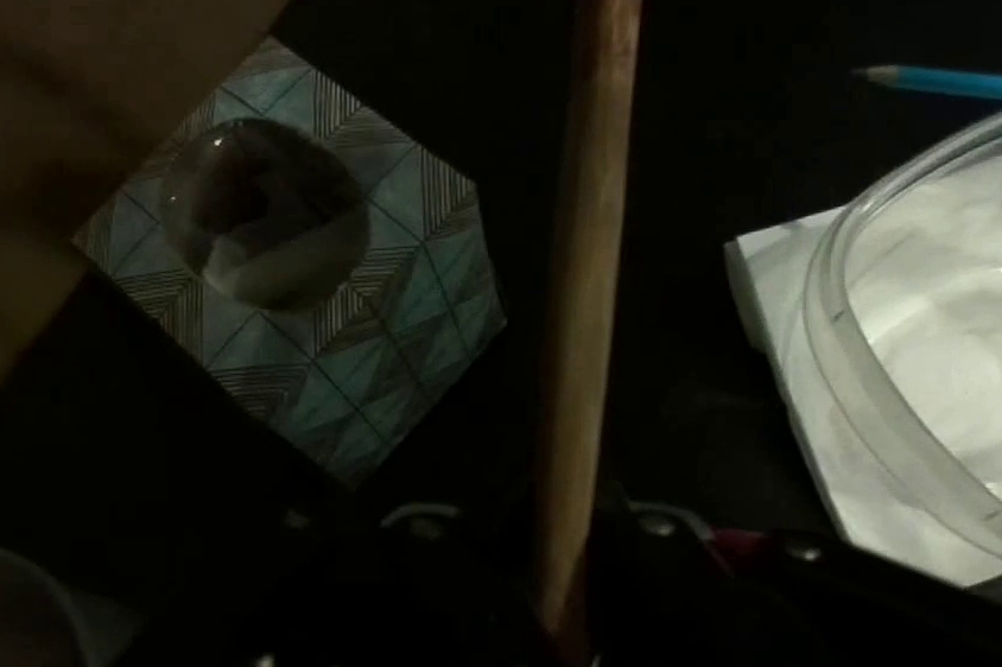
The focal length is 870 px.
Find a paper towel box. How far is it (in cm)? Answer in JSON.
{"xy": [340, 369], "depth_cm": 31.7}
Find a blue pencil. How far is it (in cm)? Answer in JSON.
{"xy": [920, 78], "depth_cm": 31.2}
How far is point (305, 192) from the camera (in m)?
0.378
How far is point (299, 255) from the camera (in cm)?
37.0
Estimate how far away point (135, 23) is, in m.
0.436
